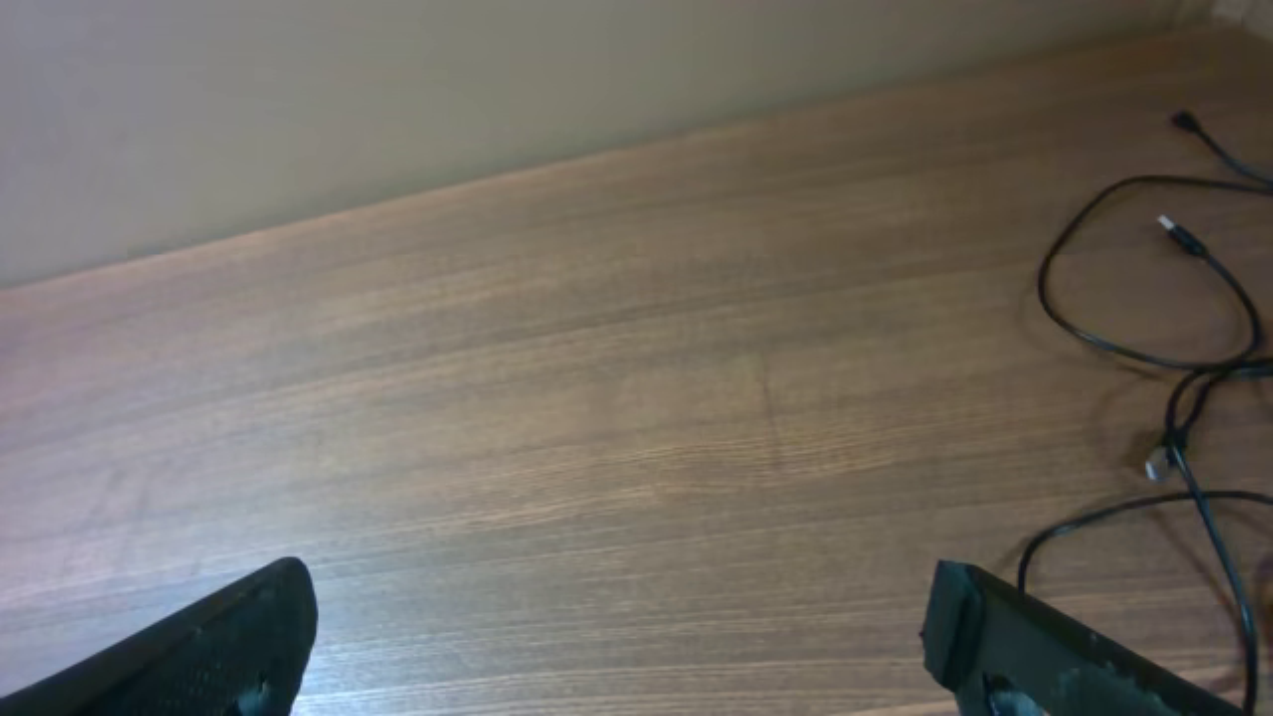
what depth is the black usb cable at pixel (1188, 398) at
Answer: 353 mm.
